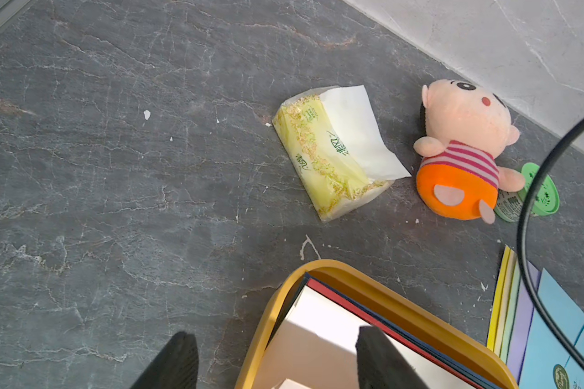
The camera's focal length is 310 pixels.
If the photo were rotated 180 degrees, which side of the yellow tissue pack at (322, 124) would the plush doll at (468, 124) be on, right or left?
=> Left
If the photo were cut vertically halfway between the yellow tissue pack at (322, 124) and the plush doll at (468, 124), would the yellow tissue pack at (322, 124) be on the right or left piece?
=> Left
